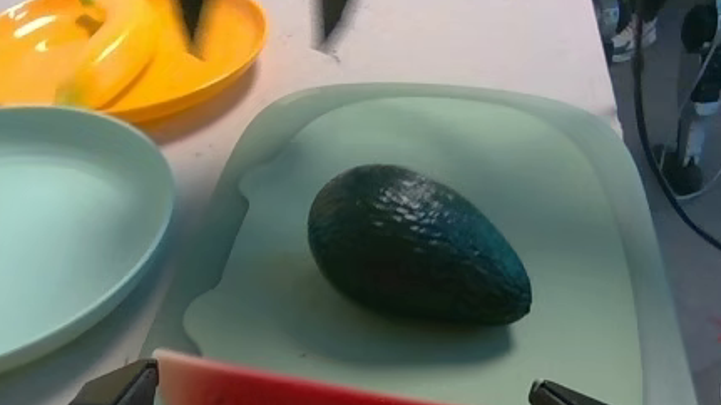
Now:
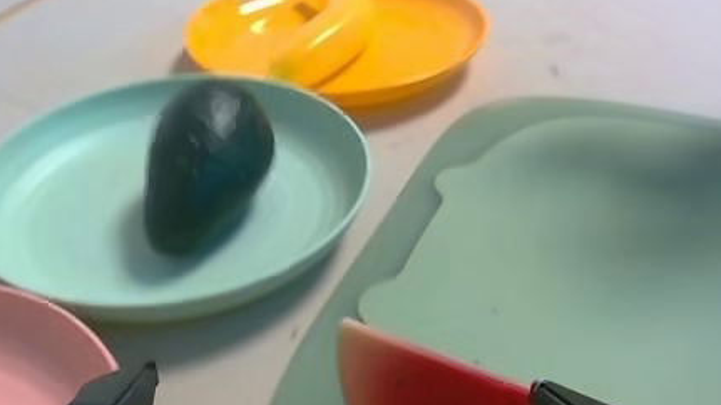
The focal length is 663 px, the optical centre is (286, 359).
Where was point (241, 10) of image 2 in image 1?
[17, 34]
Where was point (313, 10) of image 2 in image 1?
[96, 23]
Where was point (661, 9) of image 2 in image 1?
out of view
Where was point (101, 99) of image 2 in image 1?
out of view
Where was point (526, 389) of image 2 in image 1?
[329, 388]
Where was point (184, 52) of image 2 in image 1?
out of view
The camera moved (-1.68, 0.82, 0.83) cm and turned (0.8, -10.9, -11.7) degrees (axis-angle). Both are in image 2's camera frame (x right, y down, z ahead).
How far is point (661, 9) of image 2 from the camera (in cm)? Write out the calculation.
Match in image 1: out of view, so can't triangulate
Estimated depth ≈ 46.9 cm
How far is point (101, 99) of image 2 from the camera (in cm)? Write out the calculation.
Match in image 1: out of view, so can't triangulate
Estimated depth ≈ 38.4 cm
